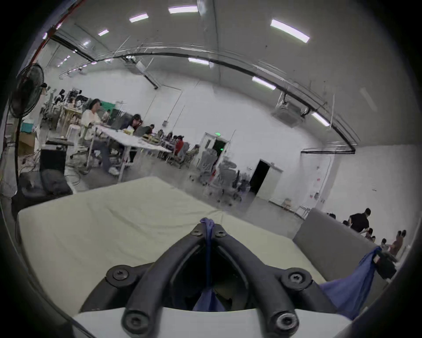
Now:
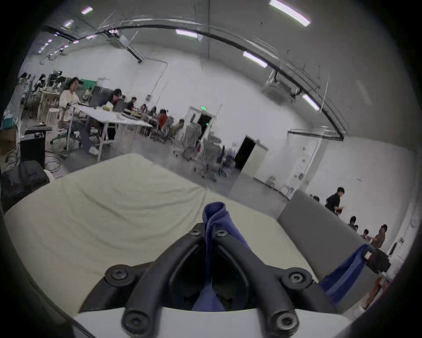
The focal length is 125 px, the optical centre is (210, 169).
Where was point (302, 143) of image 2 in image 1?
[315, 162]
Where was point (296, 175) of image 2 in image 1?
[312, 195]
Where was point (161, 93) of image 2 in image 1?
[177, 120]
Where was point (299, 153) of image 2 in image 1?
[314, 172]
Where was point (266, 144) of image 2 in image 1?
[280, 166]
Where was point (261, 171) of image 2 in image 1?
[276, 194]
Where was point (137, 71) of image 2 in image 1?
[153, 97]
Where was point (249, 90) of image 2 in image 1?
[260, 114]
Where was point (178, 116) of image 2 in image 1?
[194, 142]
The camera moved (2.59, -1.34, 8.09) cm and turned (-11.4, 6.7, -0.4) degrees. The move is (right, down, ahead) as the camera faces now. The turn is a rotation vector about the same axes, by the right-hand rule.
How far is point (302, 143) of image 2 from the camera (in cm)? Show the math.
Same point in image 1: (315, 162)
Lens distortion: too large to triangulate
Depth by eye ≈ 700.6 cm
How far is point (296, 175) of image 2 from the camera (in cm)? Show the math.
Same point in image 1: (312, 195)
Lens distortion: too large to triangulate
Depth by eye ≈ 687.4 cm
